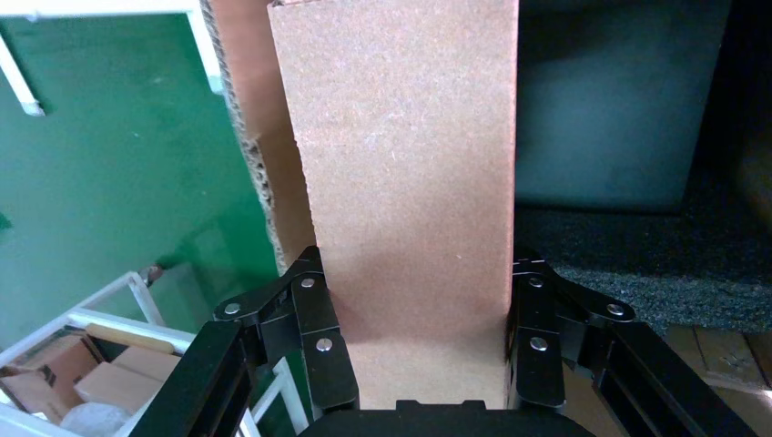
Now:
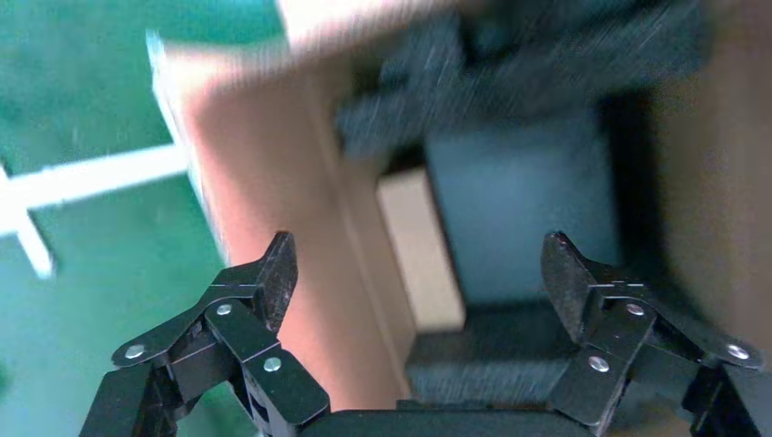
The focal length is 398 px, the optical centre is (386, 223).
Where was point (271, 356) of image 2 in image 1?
on the gripper
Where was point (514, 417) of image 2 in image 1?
on the gripper
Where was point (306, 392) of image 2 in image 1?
on the gripper
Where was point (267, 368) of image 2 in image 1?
on the gripper
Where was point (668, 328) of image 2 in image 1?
on the gripper
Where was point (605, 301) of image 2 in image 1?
on the gripper
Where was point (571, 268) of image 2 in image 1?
on the gripper
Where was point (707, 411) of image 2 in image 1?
on the gripper
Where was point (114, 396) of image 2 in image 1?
on the gripper
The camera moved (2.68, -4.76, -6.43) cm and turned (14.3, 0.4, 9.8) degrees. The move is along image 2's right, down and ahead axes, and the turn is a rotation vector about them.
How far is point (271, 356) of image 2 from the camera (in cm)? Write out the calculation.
Match in image 1: it moves with the camera, so can't triangulate
Depth ≈ 9.3 cm
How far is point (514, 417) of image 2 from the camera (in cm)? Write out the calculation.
Match in image 1: it moves with the camera, so can't triangulate
Depth ≈ 7.5 cm
